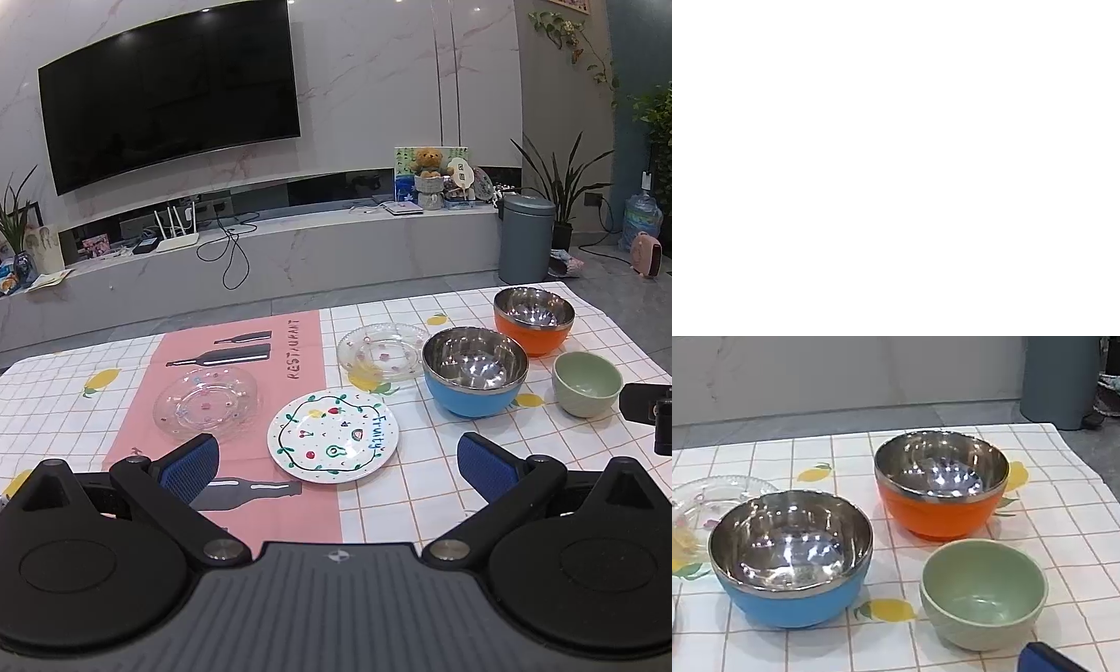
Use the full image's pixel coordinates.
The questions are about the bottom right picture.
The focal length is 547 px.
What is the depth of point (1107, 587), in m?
0.459
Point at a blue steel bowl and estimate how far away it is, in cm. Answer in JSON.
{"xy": [792, 558], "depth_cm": 45.3}
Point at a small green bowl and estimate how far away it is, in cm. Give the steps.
Pixel: (984, 594)
Edge pixels: (919, 581), (1041, 611)
Span in pixels = sqrt((1041 - 919)**2 + (611 - 581)**2) = 126 px
True span ~ 9.9 cm
Depth = focal length * true span / span in pixels = 547 * 9.9 / 126 = 43.0 cm
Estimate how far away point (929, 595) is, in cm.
41.8
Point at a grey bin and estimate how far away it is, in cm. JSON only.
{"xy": [1063, 357], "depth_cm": 149.8}
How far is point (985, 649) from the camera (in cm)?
39.8
